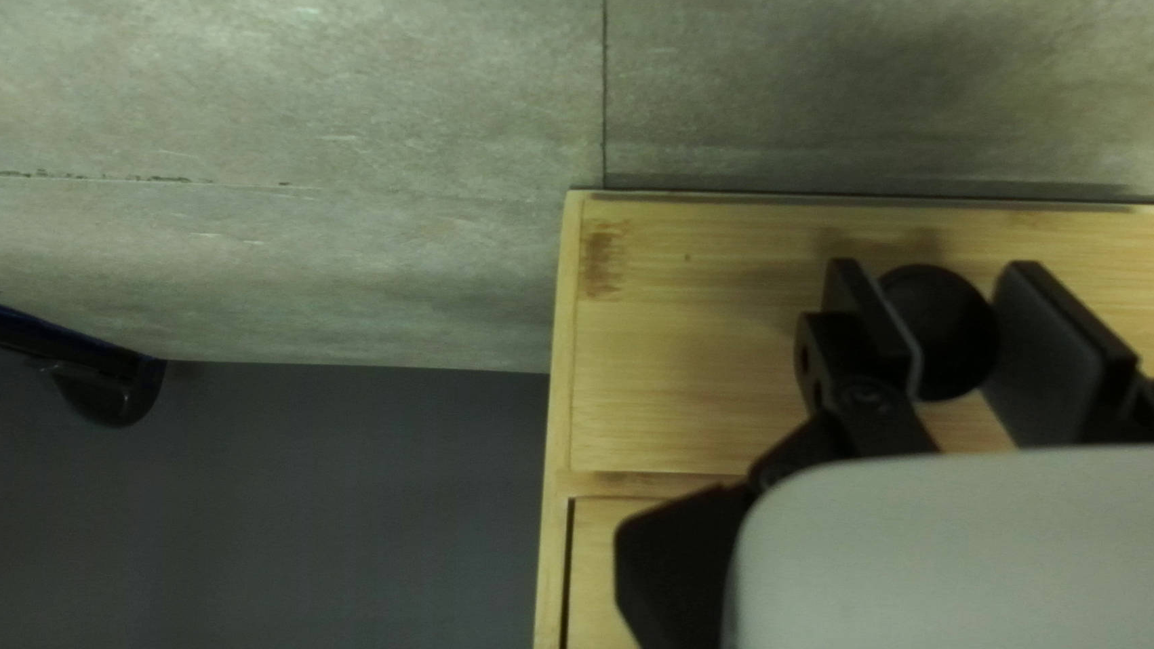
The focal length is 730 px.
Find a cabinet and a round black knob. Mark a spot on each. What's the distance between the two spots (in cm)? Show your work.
Cabinet: pixel (700, 338), depth ≈ 18.3 cm
Round black knob: pixel (943, 331), depth ≈ 15.6 cm
Difference across the image ≈ 5.0 cm
Depth difference = 18.3 - 15.6 = 2.7 cm
Distance = sqrt(difference across the image^2 + depth difference^2) = sqrt(5.0^2 + 2.7^2) = 5.7 cm
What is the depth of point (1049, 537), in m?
0.070
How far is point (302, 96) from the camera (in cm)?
16.9
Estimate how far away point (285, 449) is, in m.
0.521
